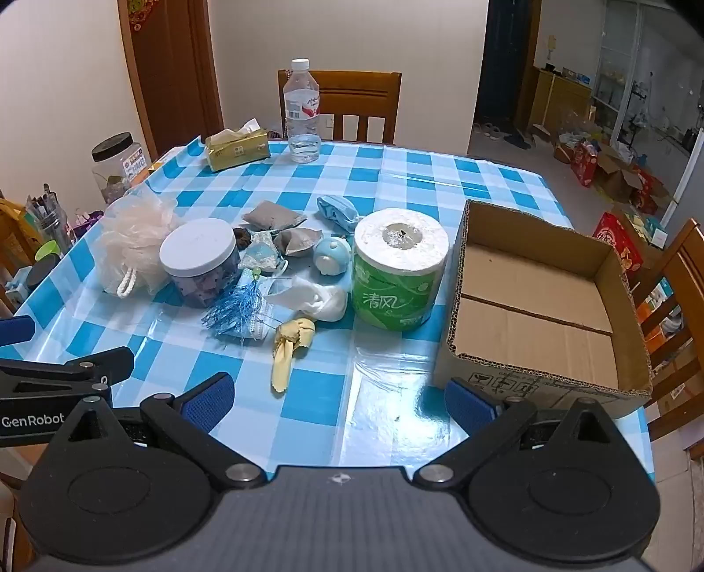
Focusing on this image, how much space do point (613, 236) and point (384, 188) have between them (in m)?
1.572

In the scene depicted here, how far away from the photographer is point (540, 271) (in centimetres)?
40.4

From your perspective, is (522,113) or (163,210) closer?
(163,210)

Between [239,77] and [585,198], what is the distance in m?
2.823

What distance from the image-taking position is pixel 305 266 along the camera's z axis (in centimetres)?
42.7

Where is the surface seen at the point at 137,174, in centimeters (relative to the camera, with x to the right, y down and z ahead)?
(-41.1, -25.6, 52.9)

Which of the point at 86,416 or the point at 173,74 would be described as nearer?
the point at 86,416

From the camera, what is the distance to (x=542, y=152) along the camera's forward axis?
2.656 meters

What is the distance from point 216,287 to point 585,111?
4053 mm

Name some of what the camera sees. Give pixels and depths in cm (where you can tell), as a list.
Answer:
- blue face mask (339, 209): 45.1 cm
- green-wrapped toilet roll (398, 271): 28.8 cm
- blue tassel sachet (240, 308): 34.7 cm
- small blue toy (332, 258): 38.5 cm
- water bottle (302, 115)
- yellow cloth (290, 343): 32.9 cm

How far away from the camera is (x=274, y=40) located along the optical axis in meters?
1.550

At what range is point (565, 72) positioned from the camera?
228.8 centimetres

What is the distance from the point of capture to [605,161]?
200.1 cm

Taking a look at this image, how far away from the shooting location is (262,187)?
1.852ft

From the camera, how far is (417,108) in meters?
1.814

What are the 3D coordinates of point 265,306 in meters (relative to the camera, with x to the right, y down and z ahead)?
(-0.089, 0.005, 0.377)

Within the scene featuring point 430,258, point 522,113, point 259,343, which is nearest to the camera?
point 430,258

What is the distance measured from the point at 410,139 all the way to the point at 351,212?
6.168 feet
